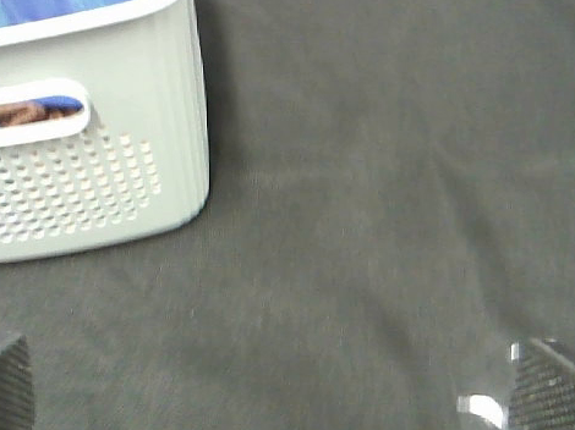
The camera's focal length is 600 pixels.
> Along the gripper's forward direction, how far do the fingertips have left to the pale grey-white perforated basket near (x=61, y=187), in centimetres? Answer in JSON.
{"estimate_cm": 26}
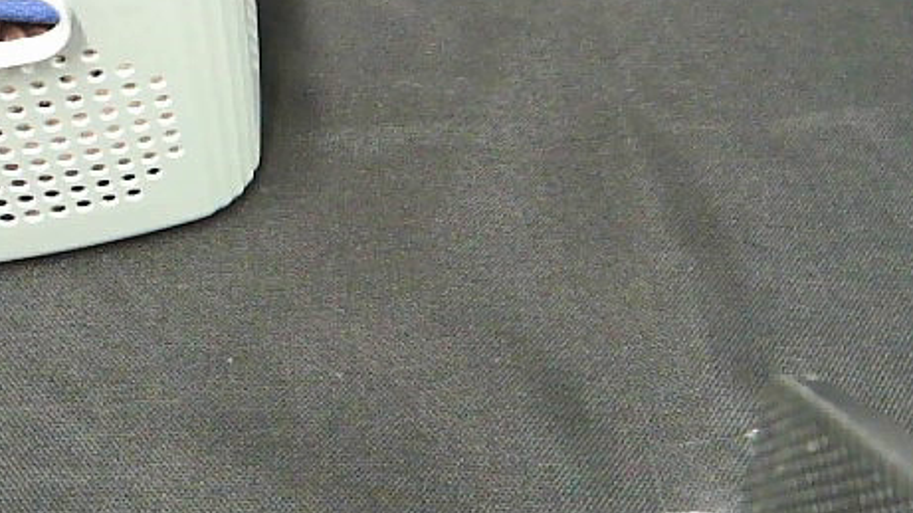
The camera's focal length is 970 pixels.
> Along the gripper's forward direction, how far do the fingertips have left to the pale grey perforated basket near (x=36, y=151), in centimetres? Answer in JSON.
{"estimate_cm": 26}
